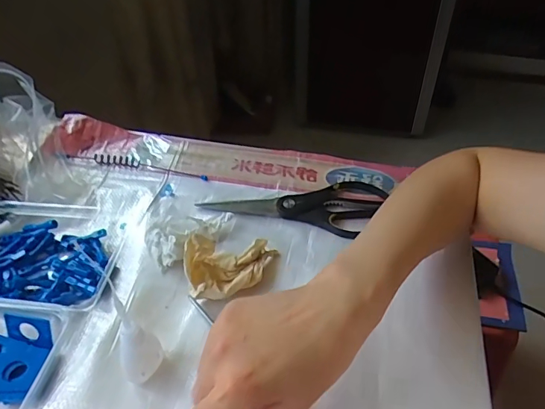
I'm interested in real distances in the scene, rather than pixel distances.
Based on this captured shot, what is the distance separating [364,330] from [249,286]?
0.17 metres

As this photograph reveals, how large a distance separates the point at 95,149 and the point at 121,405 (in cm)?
36.1

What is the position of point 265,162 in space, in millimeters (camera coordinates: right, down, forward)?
(-8, -56, 587)

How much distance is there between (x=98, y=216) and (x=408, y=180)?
13.30 inches

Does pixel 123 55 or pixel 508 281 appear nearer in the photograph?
pixel 508 281

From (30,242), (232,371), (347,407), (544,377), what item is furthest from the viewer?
(544,377)

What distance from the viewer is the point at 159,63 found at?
1504 millimetres

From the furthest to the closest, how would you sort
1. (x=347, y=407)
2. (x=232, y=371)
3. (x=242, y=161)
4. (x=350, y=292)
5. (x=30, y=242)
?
(x=242, y=161) → (x=30, y=242) → (x=347, y=407) → (x=350, y=292) → (x=232, y=371)

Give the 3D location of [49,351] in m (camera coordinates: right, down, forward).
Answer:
(-0.192, 0.127, 0.398)

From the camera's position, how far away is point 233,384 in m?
0.26

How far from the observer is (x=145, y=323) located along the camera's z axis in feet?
1.36

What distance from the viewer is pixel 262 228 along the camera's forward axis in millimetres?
498

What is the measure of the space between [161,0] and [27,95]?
0.91 m

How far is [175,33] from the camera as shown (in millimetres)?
1450

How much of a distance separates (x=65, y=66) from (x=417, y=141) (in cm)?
158.4

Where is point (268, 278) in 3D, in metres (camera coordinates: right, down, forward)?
(-0.004, 0.074, 0.448)

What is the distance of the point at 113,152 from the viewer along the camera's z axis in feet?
1.98

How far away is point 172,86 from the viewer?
1.59 metres

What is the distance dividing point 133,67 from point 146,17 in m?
0.19

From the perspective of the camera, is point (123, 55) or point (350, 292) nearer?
point (350, 292)

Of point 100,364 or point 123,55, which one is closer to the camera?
point 100,364

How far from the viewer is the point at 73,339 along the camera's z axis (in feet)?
1.33

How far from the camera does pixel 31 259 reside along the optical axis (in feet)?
1.55
